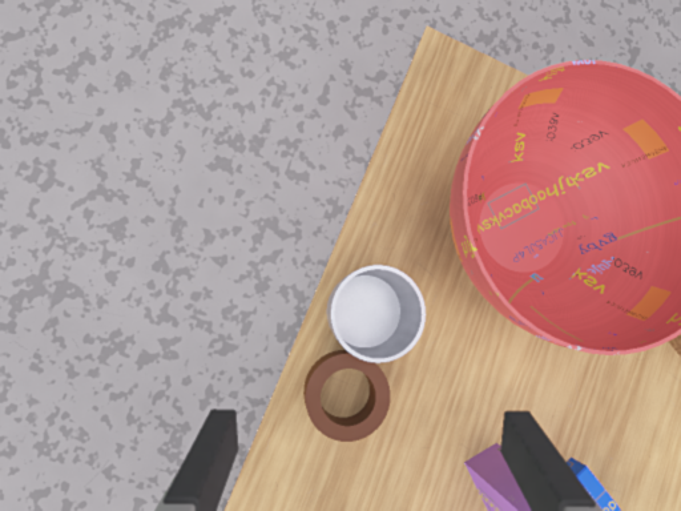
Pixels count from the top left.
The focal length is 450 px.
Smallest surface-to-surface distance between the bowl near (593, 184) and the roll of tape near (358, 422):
7.1 cm
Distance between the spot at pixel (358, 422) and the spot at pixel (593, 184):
21.0 cm
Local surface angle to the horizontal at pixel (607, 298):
56°
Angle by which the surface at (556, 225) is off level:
1°
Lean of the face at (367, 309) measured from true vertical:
90°
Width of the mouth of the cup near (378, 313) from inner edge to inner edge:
4.7 cm
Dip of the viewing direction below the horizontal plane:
81°
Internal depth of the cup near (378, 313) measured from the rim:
3.7 cm
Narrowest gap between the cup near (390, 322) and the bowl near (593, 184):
2.6 cm
